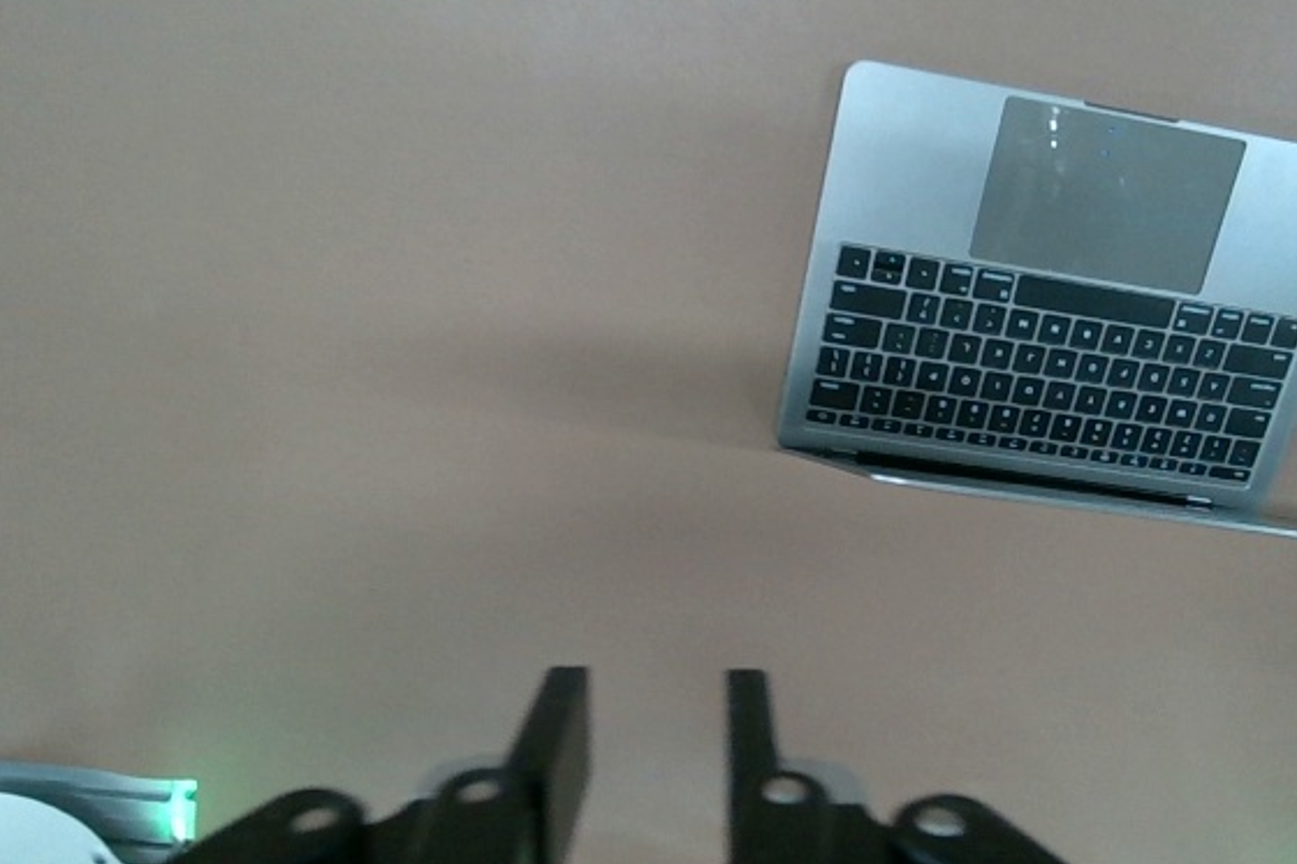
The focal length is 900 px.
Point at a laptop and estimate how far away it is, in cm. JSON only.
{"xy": [1071, 302], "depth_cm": 48.9}
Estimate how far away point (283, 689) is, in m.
0.534
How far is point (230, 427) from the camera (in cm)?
48.6
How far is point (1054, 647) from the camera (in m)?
0.558
